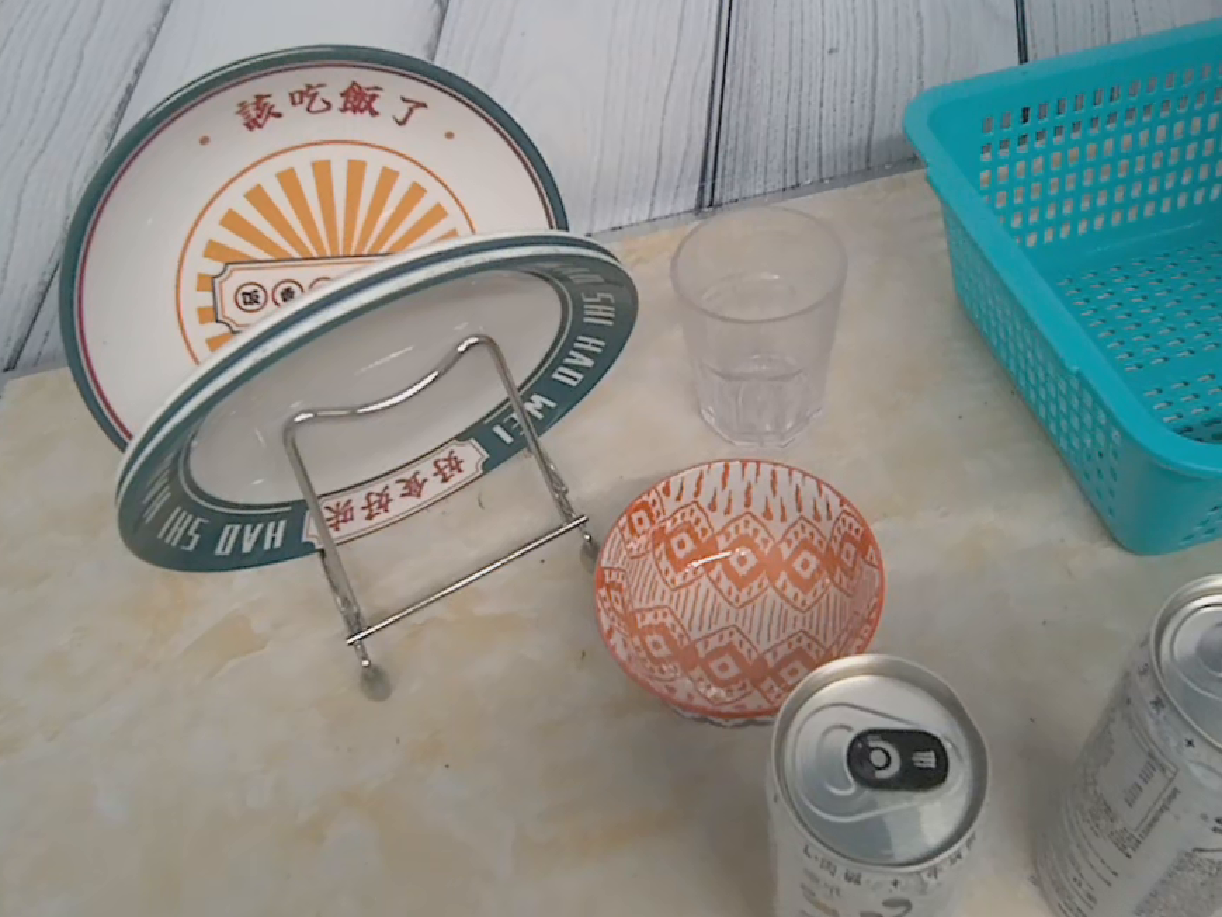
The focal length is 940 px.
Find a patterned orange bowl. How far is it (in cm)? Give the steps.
Pixel: (739, 575)
Edge pixels: (623, 664), (851, 502)
Size in the image = √((851 − 623)² + (664 − 502)²) = 280 px
Real size ≈ 11.3 cm
Distance from the camera = focal length × real size / size in the image = 940 × 11.3 / 280 = 37.9 cm
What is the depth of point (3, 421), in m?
0.535
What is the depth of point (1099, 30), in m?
0.612
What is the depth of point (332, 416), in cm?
34.6
